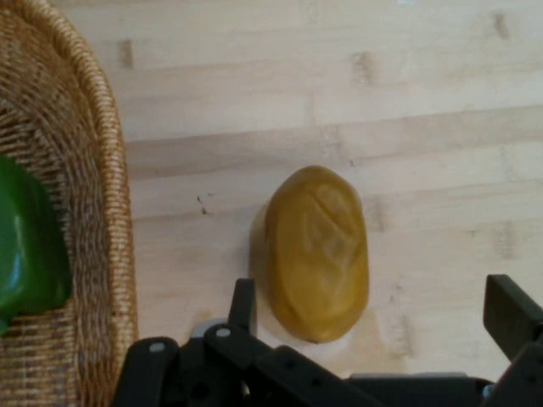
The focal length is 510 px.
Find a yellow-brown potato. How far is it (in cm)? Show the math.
Position in the image: (316, 229)
Edges: (312, 166), (321, 341)
Size in the image = √((321 - 312)² + (341 - 166)²) = 175 px
Real size ≈ 9.0 cm
Distance from the camera = focal length · real size / size in the image = 510 · 9.0 / 175 = 26.2 cm
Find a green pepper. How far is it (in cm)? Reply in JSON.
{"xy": [35, 264], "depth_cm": 23.1}
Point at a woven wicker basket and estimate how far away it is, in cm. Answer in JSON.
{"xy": [61, 356], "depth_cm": 27.6}
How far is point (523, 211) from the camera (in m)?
0.314
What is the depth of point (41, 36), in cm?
26.9
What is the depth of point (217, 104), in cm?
32.4
